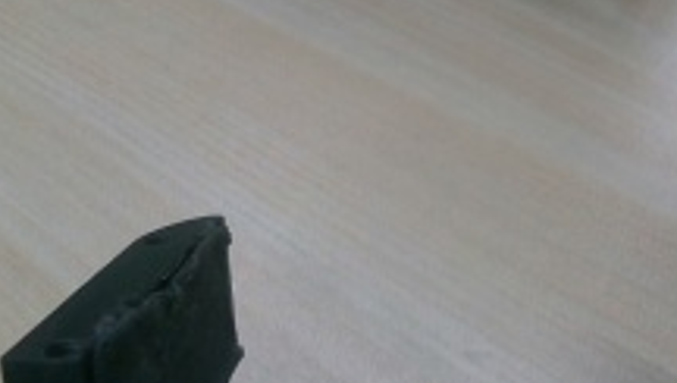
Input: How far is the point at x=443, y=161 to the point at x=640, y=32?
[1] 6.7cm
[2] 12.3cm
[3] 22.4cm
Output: 1
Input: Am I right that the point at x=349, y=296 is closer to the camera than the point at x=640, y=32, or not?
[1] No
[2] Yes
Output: 2
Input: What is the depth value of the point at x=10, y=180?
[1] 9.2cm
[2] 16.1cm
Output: 2
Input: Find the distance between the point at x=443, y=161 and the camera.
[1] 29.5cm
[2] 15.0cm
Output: 2
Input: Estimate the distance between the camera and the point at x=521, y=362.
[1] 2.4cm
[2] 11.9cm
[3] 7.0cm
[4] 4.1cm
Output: 2
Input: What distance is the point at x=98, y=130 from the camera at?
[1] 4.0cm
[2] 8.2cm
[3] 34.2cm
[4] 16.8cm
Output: 4
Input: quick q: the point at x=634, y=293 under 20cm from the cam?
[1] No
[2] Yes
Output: 2
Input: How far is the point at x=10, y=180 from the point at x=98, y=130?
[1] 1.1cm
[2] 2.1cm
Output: 2
